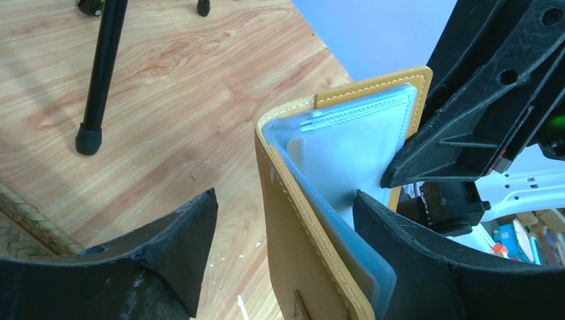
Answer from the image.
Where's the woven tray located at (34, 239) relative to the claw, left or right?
left
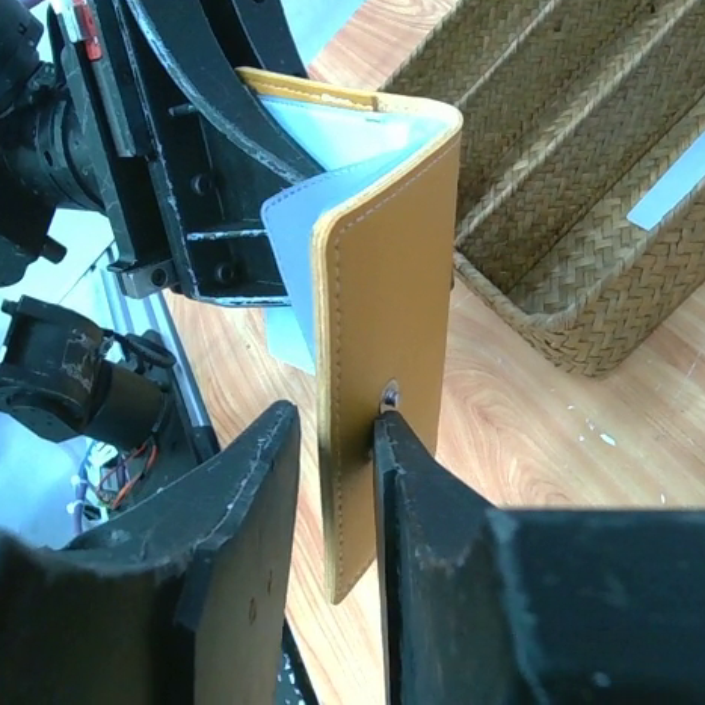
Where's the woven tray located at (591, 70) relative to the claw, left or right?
right
